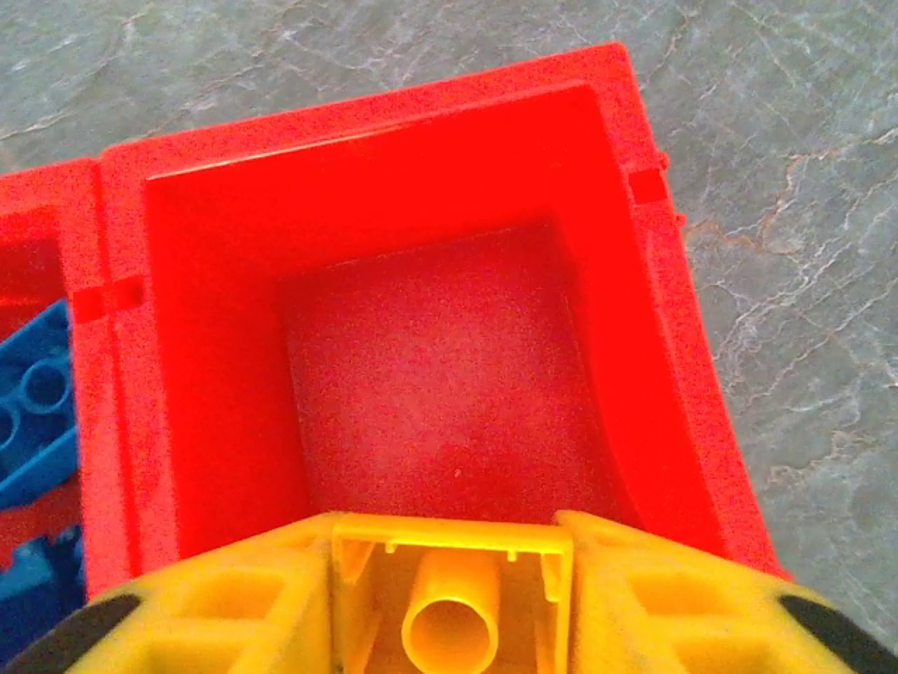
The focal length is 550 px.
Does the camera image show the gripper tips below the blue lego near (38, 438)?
Yes.
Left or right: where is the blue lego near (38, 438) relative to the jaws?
That's left.
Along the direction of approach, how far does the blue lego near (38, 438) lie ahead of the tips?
0.044 m.
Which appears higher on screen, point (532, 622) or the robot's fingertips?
In the photo, the robot's fingertips appear higher than point (532, 622).
